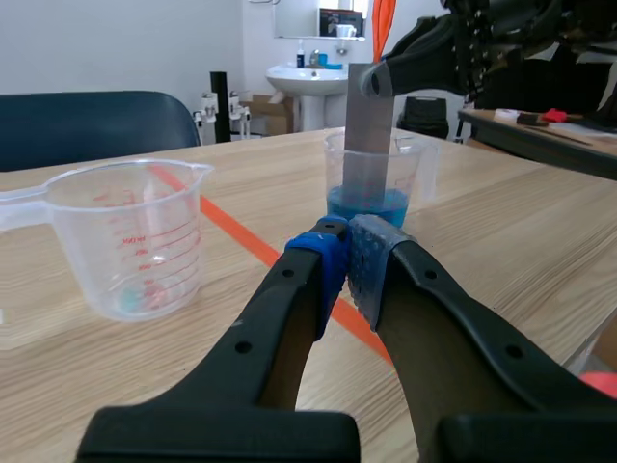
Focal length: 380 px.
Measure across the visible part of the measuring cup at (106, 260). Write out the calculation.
True size ≈ 10.4 cm
Edges: (106, 165), (106, 316)
Size in pixels = 316 - 165 = 151 px
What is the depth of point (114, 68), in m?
1.934
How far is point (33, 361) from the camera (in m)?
0.211
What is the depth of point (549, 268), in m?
0.323
